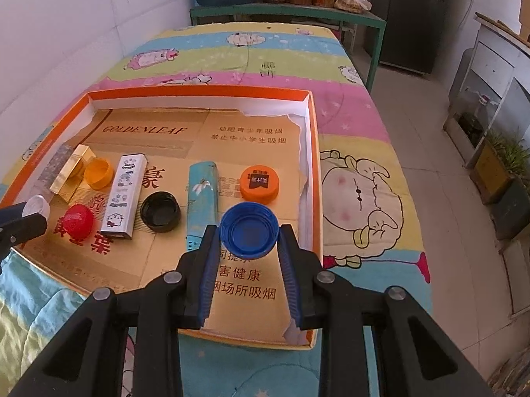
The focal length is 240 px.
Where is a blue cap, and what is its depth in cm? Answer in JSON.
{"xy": [250, 229], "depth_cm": 12.8}
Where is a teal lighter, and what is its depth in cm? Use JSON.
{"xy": [201, 198], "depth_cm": 16.9}
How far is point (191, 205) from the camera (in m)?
0.167
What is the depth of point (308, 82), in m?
0.319
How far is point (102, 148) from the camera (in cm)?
22.4
